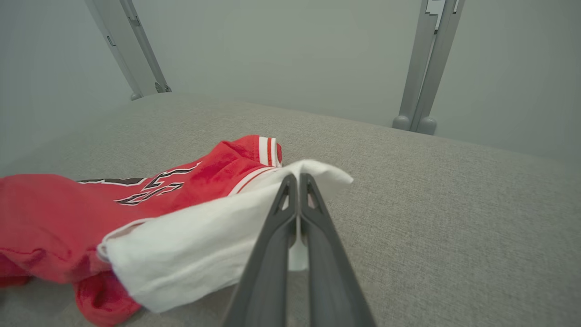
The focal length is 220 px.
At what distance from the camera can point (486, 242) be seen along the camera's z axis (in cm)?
16.1

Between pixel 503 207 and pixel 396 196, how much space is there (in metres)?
0.088

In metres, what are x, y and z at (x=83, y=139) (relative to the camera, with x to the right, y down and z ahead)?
(-0.351, -0.038, 0.368)

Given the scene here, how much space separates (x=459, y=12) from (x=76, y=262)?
1.994ft

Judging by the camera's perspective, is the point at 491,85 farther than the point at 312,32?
No

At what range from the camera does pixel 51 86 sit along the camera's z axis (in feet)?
2.123

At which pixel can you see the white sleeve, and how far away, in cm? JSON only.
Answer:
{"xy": [204, 245], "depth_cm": 10.2}

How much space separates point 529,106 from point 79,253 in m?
0.676

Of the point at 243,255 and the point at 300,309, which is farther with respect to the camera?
the point at 300,309

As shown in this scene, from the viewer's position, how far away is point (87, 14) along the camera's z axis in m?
0.675

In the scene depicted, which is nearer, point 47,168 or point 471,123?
point 47,168

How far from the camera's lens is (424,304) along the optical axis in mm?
135

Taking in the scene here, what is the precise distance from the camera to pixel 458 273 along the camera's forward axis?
146 millimetres

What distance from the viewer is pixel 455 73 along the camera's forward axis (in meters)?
0.451

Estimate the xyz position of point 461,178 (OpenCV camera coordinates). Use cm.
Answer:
(16.9, 1.6, 21.6)

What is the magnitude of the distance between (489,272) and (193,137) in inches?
13.46

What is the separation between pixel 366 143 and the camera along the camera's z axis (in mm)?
278

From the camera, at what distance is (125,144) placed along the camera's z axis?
0.328m
